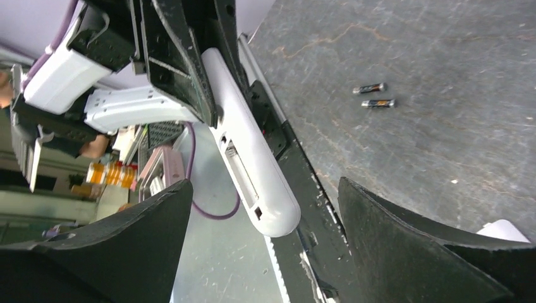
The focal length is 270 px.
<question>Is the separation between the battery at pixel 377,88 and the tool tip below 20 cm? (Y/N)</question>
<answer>N</answer>
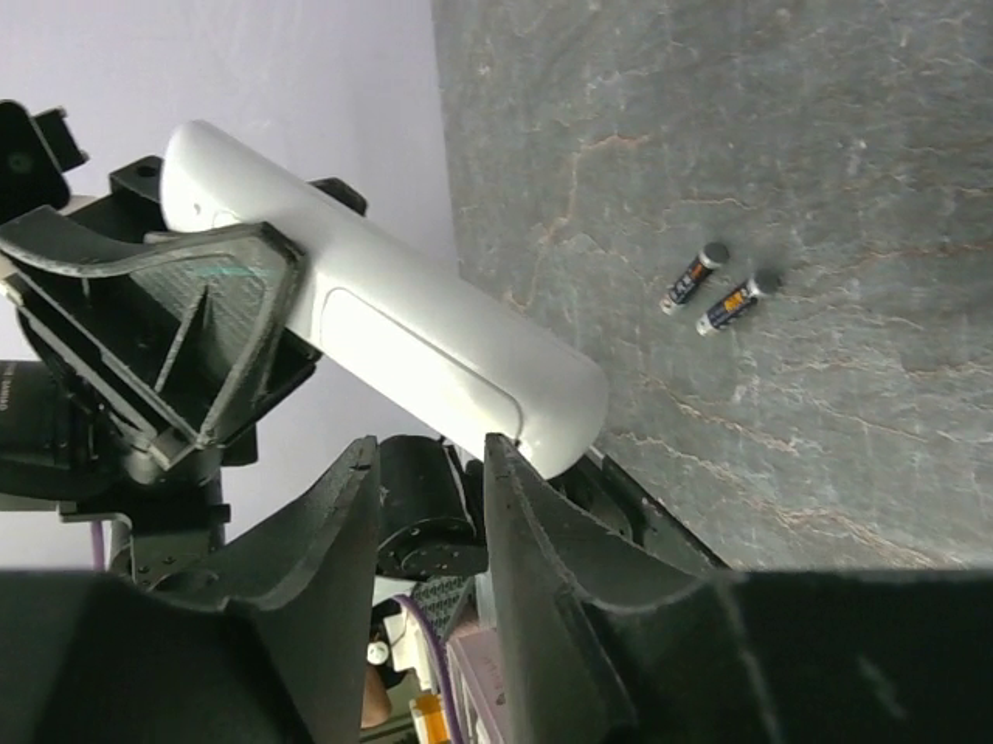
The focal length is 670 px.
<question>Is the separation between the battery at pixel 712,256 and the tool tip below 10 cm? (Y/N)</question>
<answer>N</answer>
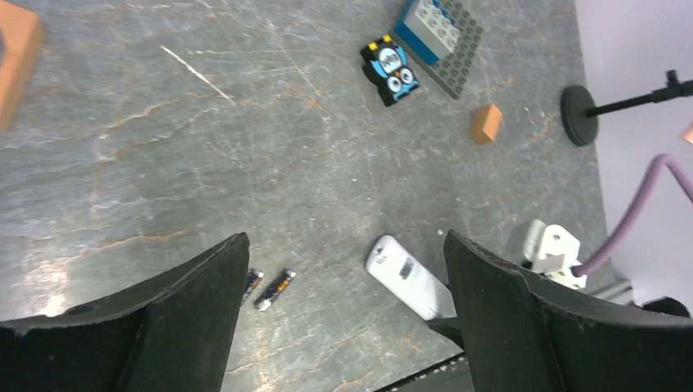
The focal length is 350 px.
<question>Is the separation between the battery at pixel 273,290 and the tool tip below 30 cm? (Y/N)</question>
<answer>Y</answer>
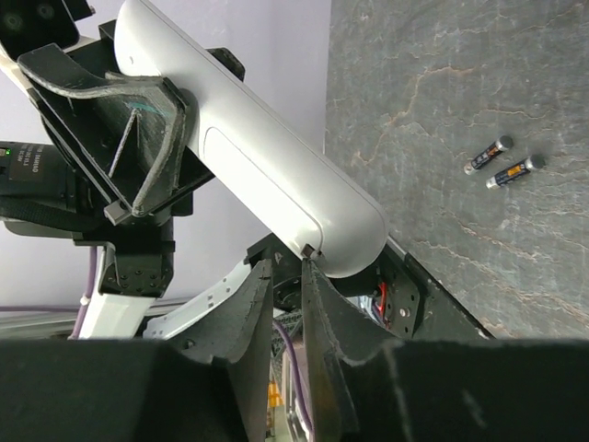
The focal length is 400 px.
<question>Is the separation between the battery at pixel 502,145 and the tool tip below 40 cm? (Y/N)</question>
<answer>Y</answer>
